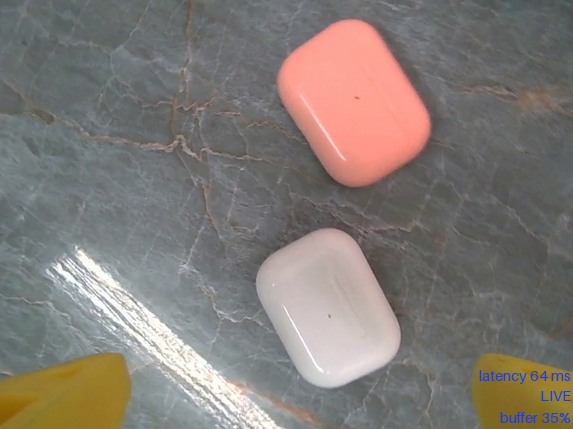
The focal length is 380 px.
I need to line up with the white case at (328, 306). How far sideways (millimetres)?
11 millimetres right

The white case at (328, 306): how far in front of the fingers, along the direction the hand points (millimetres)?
45 millimetres

